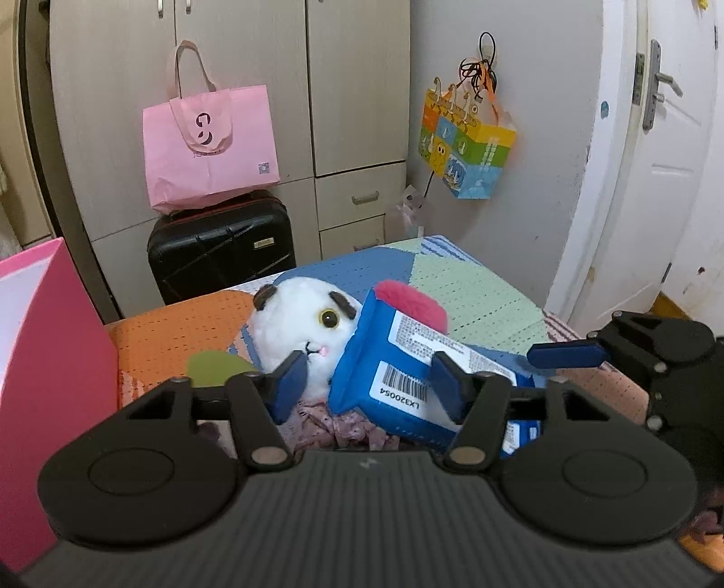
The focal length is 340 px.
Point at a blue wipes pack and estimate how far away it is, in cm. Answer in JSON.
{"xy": [402, 362], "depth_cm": 16.8}
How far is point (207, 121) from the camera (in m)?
0.664
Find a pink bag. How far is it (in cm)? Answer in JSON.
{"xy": [208, 145], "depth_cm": 67.5}
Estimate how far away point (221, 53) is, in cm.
65.4
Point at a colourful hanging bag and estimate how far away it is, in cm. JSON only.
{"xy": [466, 145], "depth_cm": 70.2}
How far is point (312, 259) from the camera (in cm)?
114.9
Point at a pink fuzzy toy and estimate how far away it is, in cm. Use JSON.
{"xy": [412, 303], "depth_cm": 22.3}
